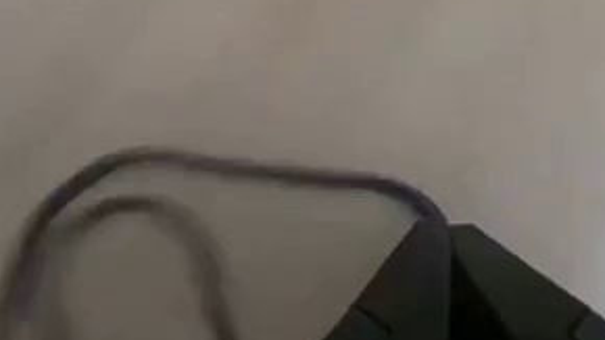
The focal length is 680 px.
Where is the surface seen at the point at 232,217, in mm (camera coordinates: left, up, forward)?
(12, -8, 120)

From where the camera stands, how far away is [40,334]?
121 millimetres

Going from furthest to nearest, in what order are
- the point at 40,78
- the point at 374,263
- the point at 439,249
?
the point at 40,78 → the point at 374,263 → the point at 439,249

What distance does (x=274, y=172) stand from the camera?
0.120 m

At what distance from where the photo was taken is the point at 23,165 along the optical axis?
0.426ft

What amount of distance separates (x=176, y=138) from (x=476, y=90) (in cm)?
5.5

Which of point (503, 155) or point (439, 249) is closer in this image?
point (439, 249)

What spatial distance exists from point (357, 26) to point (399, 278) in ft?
0.189

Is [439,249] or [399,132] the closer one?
[439,249]

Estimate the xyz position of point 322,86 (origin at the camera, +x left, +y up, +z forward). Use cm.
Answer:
(-0.4, 1.5, 12.2)

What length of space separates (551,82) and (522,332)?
0.199ft

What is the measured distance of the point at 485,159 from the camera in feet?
0.372

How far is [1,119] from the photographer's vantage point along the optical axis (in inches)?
5.24

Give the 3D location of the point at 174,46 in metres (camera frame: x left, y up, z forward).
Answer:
(0.024, 0.023, 0.130)

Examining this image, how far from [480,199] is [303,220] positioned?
0.030 metres

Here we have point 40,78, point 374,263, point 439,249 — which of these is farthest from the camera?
point 40,78

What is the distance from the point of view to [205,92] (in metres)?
0.126

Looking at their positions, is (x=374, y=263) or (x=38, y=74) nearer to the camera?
(x=374, y=263)

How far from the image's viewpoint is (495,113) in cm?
11.5

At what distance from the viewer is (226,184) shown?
0.121 m

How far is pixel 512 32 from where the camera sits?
11.8cm

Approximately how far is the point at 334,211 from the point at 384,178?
0.034 ft

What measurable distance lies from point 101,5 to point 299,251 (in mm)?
63
